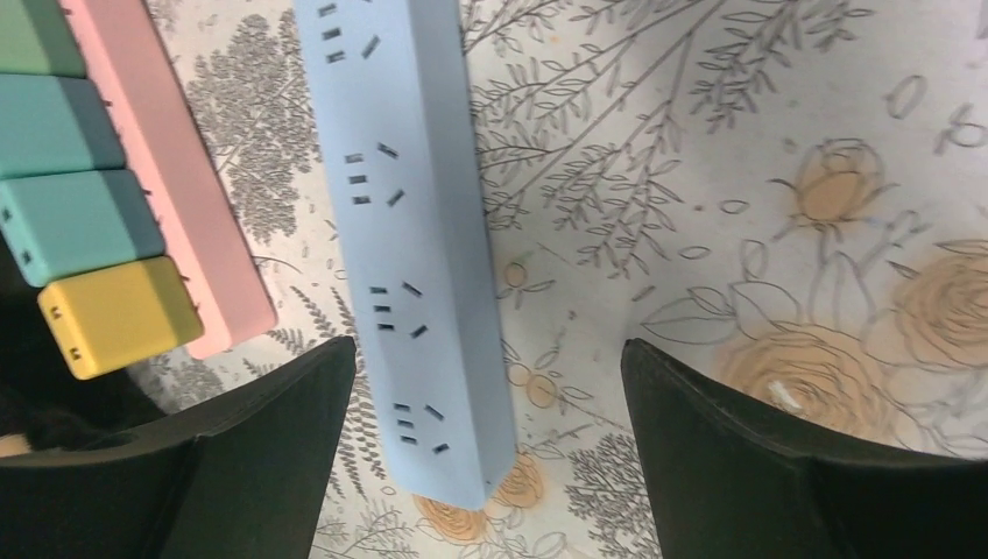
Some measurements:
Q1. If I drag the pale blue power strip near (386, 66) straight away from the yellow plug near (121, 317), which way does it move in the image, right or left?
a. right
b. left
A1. a.

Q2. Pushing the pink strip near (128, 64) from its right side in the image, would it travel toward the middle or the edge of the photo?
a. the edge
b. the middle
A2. a.

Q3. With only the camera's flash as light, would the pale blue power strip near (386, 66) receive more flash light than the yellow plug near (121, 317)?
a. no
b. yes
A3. b.

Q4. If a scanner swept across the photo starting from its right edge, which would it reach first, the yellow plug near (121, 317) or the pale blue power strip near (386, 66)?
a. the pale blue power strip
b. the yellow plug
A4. a.

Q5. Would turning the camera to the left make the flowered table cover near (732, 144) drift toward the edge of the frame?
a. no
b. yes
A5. b.

